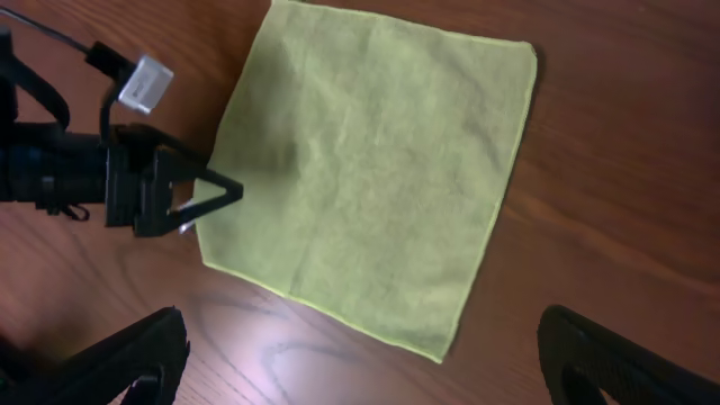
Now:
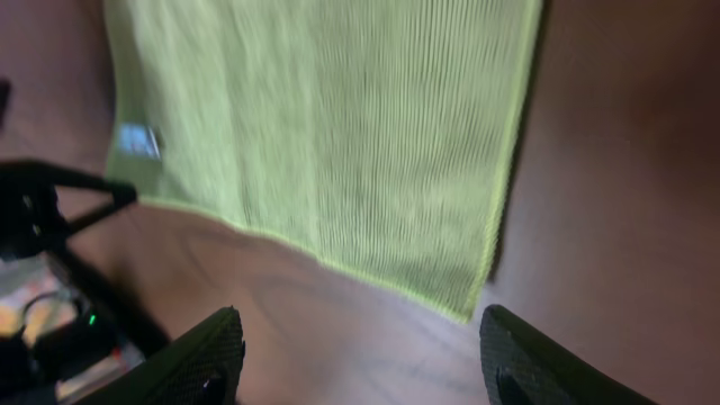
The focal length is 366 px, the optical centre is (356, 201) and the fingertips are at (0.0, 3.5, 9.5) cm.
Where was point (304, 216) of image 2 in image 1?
[341, 294]
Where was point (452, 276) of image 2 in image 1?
[434, 339]
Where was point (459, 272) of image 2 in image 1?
[438, 337]
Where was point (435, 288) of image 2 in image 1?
[424, 345]
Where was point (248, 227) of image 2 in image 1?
[286, 295]
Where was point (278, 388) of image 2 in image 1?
out of view
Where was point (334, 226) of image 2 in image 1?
[366, 303]
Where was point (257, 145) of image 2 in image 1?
[321, 244]
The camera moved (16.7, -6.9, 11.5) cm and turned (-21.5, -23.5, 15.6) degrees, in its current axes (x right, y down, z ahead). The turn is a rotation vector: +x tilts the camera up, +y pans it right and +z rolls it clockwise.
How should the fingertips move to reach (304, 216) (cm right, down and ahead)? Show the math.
Match in image 1: (341, 294)
Lens distortion: small
Corrected for the turn = (341, 294) rotated by (21.5, 23.5, -15.6) degrees = (504, 135)
Shift in x = 504 - 304 = 200 px
Pixels from centre = 504 - 356 = 148 px
Depth = (focal length * move right - pixels from centre * move ahead) / shift = (366 * 16.7 - 148 * 11.5) / 200 = (6112.2 - 1702) / 200 = 4410.2 / 200 = 22.1 cm
Right of the camera = (x - centre x) * depth / focal length = (304 - 356) * 22.1 / 366 = -3.1 cm
Down from the camera = (y - centre y) * depth / focal length = (216 - 201) * 22.1 / 366 = 0.9 cm
From the fingertips = (right, down, depth) - fingertips = (-3.1, 0.9, 22.1) - (0.0, 3.5, 9.5) = (-3.1, -2.6, 12.6) cm
Is that point where the fingertips would close? no
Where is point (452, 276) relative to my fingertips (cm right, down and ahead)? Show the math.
Match in image 1: (434, 339)
Lens distortion: small
Corrected for the turn = (434, 339) rotated by (21.5, 23.5, -15.6) degrees = (628, 156)
Shift in x = 628 - 452 = 176 px
Pixels from centre = 628 - 356 = 272 px
Depth = (focal length * move right - pixels from centre * move ahead) / shift = (366 * 16.7 - 272 * 11.5) / 176 = (6112.2 - 3128) / 176 = 2984.2 / 176 = 17.0 cm
Right of the camera = (x - centre x) * depth / focal length = (452 - 356) * 17.0 / 366 = 4.5 cm
Down from the camera = (y - centre y) * depth / focal length = (276 - 201) * 17.0 / 366 = 3.5 cm
From the fingertips = (right, down, depth) - fingertips = (4.5, 3.5, 17.0) - (0.0, 3.5, 9.5) = (4.5, 0.0, 7.5) cm
Is that point where the fingertips would close? no
